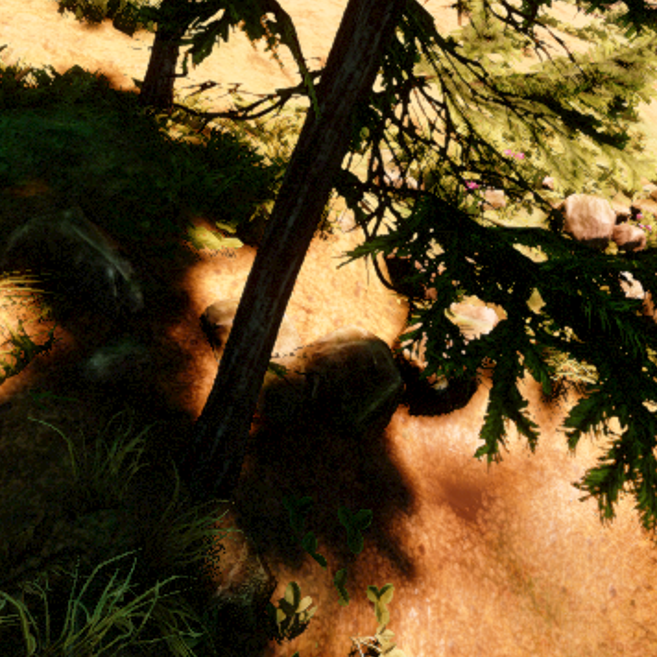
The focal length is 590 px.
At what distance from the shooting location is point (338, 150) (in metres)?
1.20

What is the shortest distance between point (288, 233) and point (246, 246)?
4.50 feet

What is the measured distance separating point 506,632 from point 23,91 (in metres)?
3.24

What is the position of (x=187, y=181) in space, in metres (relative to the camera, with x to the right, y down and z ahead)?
(-0.63, -0.67, 2.63)

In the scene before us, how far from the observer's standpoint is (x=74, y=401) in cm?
180

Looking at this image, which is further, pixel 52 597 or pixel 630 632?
pixel 630 632

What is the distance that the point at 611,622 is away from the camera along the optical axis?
2404mm

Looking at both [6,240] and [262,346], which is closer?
[262,346]

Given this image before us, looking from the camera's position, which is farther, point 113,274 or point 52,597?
point 113,274

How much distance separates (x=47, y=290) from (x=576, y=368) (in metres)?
2.42

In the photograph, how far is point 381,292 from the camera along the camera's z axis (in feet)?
9.21

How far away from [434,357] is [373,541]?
131 cm

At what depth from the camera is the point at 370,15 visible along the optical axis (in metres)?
1.03

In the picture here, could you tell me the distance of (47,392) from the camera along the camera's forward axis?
1.77m

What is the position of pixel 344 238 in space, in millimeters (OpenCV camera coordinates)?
(82, -453, 2849)

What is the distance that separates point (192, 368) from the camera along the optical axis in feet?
6.86

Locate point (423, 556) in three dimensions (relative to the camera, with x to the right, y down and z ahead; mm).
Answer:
(340, 768, 2178)

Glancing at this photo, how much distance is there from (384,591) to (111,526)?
0.89 metres

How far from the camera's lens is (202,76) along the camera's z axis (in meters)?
3.76

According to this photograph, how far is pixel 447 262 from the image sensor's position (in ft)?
3.45

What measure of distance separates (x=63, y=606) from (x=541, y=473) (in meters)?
1.94

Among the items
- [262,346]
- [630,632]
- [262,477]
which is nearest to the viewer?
[262,346]

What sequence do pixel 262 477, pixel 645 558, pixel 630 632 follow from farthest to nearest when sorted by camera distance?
pixel 645 558 > pixel 630 632 > pixel 262 477
